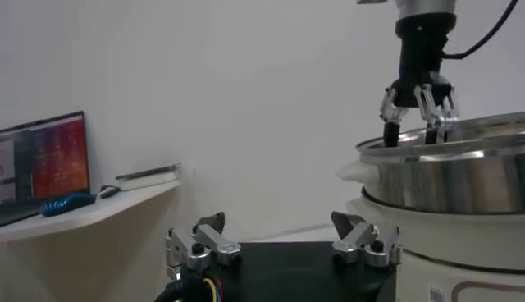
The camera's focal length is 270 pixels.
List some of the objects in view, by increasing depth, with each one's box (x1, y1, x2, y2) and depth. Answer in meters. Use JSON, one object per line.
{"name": "stainless steel pot", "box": [357, 112, 525, 214], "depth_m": 0.237}
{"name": "white electric cooker", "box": [337, 113, 525, 302], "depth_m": 0.250}
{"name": "white shelf", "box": [0, 181, 179, 242], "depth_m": 0.425}
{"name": "blue computer mouse", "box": [41, 193, 96, 217], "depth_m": 0.505}
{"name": "book", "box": [116, 164, 180, 191], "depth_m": 0.671}
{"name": "laptop", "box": [0, 112, 89, 226], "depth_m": 0.761}

